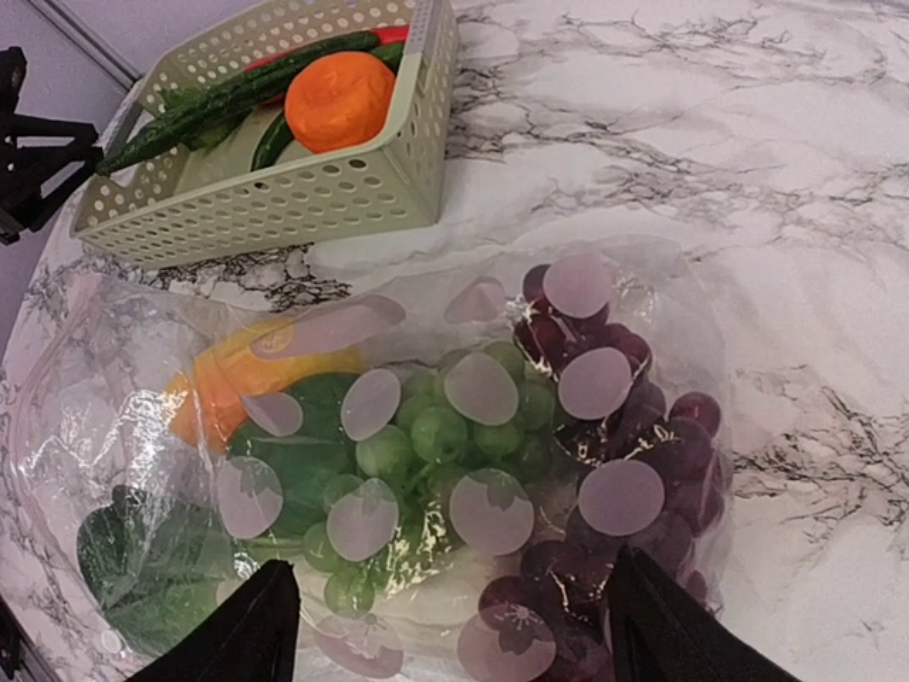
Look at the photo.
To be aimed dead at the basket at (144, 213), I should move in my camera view up.
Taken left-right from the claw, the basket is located 7.4 inches to the left.
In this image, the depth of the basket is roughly 10.2 inches.
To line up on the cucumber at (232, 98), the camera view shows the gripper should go up.
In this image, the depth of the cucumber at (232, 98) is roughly 12.3 inches.
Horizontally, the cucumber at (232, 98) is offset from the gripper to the left.
